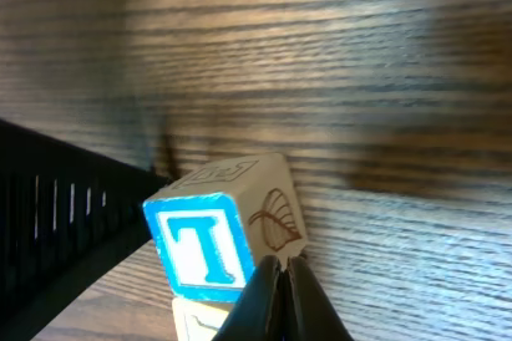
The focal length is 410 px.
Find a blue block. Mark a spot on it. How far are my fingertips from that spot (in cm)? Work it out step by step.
Where the fingertips would meet: at (281, 278), depth ≈ 9.5 cm
Blue block: at (194, 223), depth ≈ 10.2 cm
Forward = object depth - fingertip depth = 10.2 - 9.5 = 0.7 cm
Right of the fingertips ≈ -2.2 cm
Down from the fingertips ≈ -1.1 cm
Straight-line distance = sqrt(forward^2 + right^2 + down^2) = sqrt(0.7^2 + (-2.2)^2 + (-1.1)^2) = 2.6 cm
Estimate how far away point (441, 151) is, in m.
0.101
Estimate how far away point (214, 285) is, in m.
0.104
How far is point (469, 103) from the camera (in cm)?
9.6
